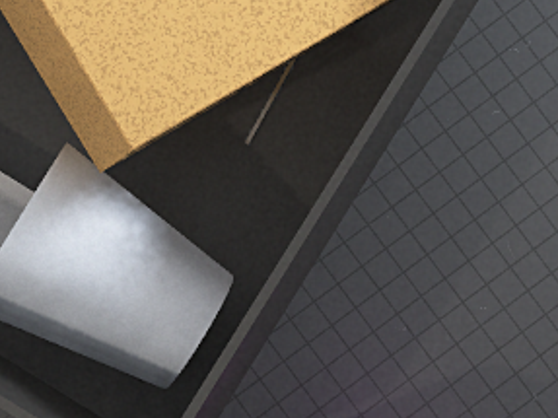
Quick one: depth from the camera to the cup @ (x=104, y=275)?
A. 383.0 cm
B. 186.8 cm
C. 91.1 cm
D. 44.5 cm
C. 91.1 cm
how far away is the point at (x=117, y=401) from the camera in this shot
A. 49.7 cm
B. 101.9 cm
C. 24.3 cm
B. 101.9 cm
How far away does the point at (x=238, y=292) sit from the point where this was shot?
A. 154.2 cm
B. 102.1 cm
B. 102.1 cm
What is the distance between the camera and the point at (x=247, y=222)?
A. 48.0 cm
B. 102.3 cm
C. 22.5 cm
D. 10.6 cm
B. 102.3 cm
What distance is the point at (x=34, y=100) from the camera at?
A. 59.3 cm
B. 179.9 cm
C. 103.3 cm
C. 103.3 cm
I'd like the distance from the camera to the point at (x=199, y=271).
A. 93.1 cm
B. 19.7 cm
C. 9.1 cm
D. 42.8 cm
A. 93.1 cm
